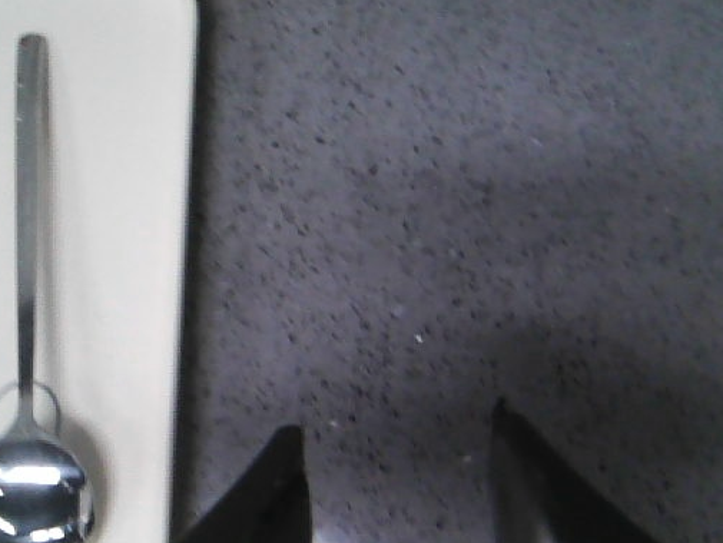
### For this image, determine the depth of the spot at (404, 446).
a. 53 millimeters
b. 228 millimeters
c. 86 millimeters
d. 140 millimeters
b

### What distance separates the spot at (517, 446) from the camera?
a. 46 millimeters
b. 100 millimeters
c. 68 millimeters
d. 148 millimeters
b

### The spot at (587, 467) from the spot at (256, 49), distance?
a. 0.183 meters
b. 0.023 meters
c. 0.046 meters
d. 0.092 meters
a

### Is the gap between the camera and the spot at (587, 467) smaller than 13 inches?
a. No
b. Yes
b

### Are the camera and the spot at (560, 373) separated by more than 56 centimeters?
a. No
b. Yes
a

